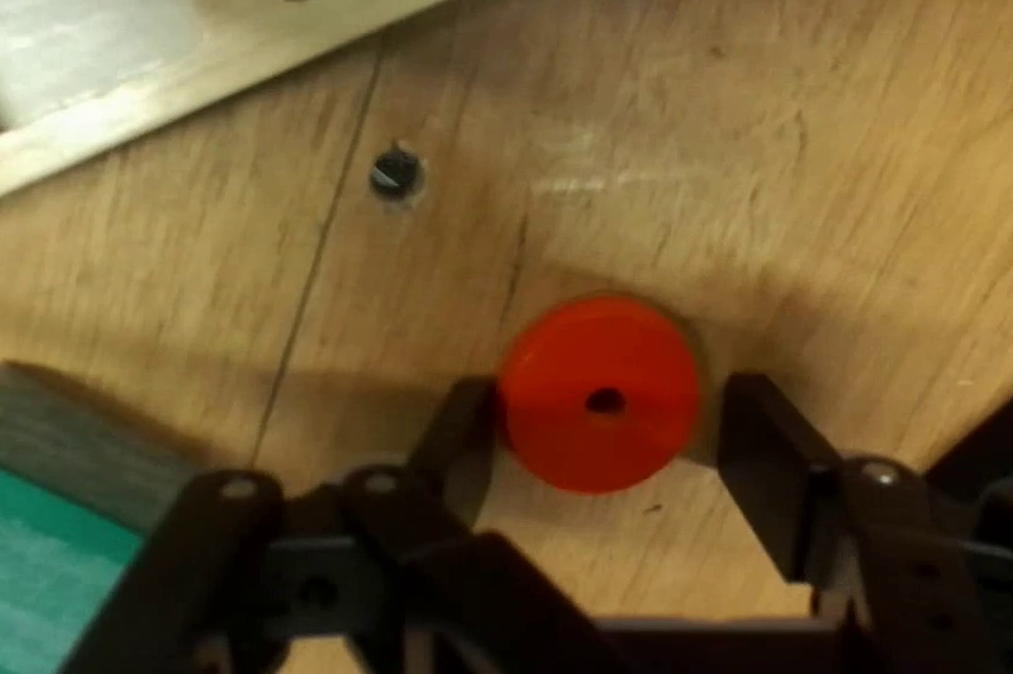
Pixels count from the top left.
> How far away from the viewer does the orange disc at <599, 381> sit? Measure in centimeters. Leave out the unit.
15.5
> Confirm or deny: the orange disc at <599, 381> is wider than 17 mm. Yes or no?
yes
